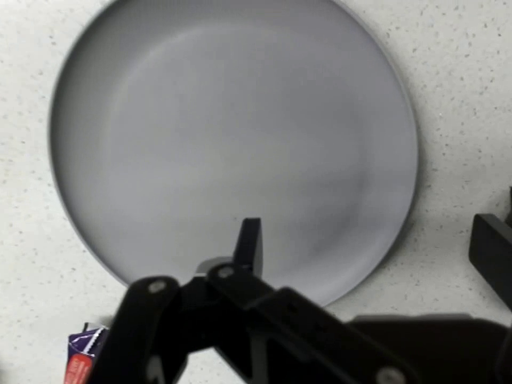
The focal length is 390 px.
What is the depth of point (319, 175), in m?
0.297
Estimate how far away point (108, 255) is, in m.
0.308
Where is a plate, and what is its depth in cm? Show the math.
Pixel: (232, 115)
Opposite edges: (50, 152), (417, 152)
Span in pixels = 417 − 50 = 367 px
True span ≈ 26.4 cm
Distance = focal length × true span ÷ span in pixels = 390 × 26.4 ÷ 367 = 28.1 cm
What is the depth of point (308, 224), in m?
0.309
